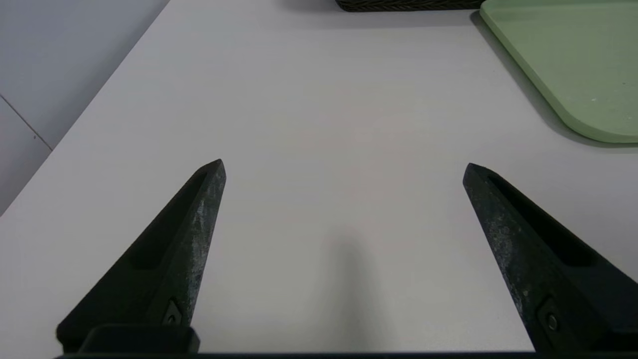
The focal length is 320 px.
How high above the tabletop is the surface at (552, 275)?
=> It's 102 mm up.
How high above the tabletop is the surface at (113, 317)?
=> Its height is 111 mm.
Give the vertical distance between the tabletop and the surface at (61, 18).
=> Its height is 59 mm.
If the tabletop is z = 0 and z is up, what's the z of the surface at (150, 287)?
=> Its height is 109 mm.
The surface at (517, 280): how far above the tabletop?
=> It's 88 mm up.
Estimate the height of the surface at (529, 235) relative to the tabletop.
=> It's 101 mm up.
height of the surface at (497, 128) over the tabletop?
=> Its height is 0 mm.
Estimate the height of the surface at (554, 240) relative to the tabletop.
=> Its height is 101 mm.
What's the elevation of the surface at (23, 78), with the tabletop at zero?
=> It's 44 mm up.
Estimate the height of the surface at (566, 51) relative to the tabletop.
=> It's 0 mm up.
